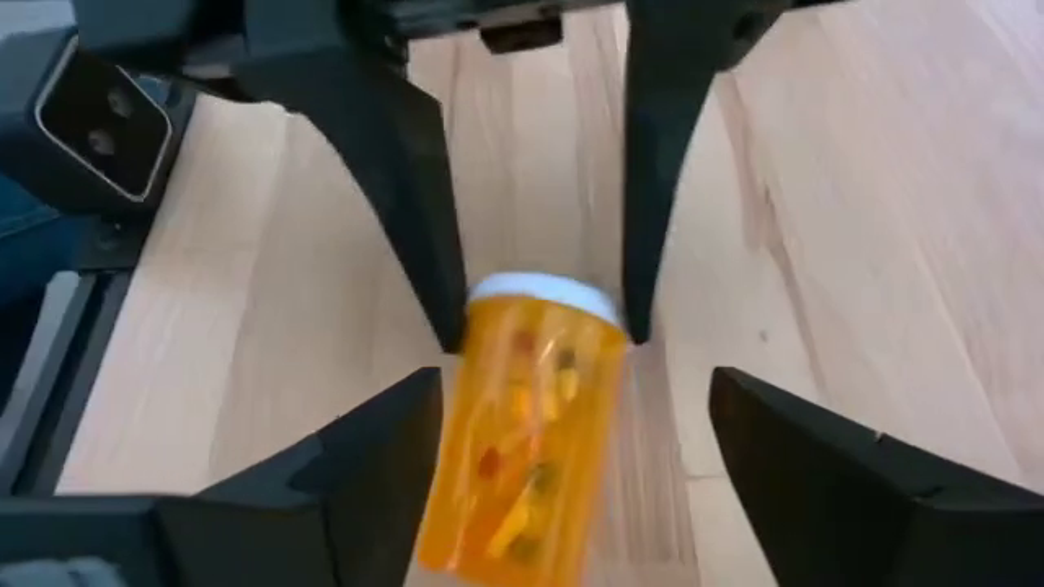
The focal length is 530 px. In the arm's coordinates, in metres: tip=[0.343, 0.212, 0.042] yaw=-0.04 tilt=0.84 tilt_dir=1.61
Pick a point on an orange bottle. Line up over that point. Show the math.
Orange bottle: pixel (513, 499)
Where the gripper would land: (574, 400)
Error right in the picture ≈ -0.013 m
Error up in the picture ≈ -0.021 m
Picture right, in the arm's axes = (cos(yaw), sin(yaw)) = (cos(-0.04), sin(-0.04)) = (0.999, -0.040)
Picture up, in the arm's axes = (-sin(yaw), cos(yaw)) = (0.040, 0.999)
Move = error right · picture right + error up · picture up = -0.013 · (0.999, -0.040) + (-0.021) · (0.040, 0.999) = (-0.014, -0.020) m
Target = tip + move = (0.343, 0.212) + (-0.014, -0.020) = (0.329, 0.192) m
Length of the move = √((-0.014)² + (-0.020)²) = 0.024 m
Lined up before moving (within 0.02 m)? 0.024 ≥ 0.02, so no
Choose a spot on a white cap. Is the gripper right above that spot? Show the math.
White cap: pixel (539, 286)
Where the gripper would land: (574, 400)
Error right in the picture ≈ -0.007 m
Error up in the picture ≈ 0.026 m
Picture right, in the arm's axes = (cos(yaw), sin(yaw)) = (cos(-0.04), sin(-0.04)) = (0.999, -0.040)
Picture up, in the arm's axes = (-sin(yaw), cos(yaw)) = (0.040, 0.999)
Move = error right · picture right + error up · picture up = -0.007 · (0.999, -0.040) + 0.026 · (0.040, 0.999) = (-0.006, 0.026) m
Target = tip + move = (0.343, 0.212) + (-0.006, 0.026) = (0.337, 0.238) m
Length of the move = √((-0.006)² + 0.026²) = 0.027 m
Lined up (within 0.02 m)? 0.027 ≥ 0.02, so no
